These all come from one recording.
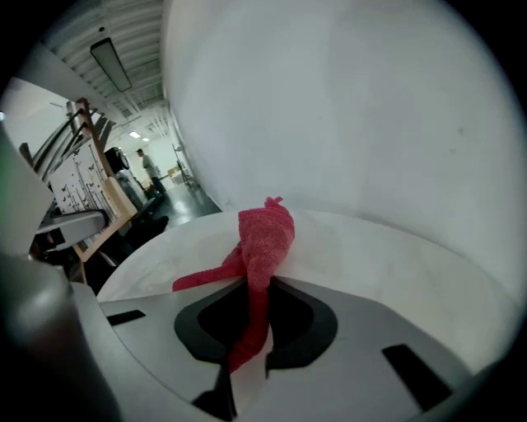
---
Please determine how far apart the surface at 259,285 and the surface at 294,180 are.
9.7 inches
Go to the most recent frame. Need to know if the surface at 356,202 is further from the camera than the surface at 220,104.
Nope
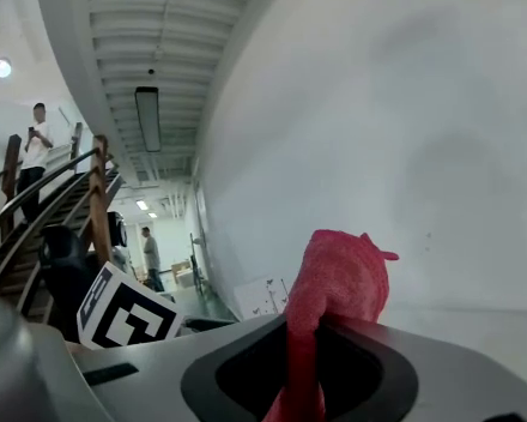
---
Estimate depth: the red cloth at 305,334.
3.1 inches
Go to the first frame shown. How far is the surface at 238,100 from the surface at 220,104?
5.1 inches
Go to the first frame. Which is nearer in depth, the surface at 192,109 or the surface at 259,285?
The surface at 259,285
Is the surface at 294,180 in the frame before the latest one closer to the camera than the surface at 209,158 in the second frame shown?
Yep
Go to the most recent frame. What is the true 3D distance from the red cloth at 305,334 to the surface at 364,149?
15.7 inches
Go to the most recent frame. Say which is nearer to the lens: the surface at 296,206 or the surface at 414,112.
The surface at 414,112
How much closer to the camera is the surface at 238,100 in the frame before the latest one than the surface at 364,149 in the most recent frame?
2.9 inches
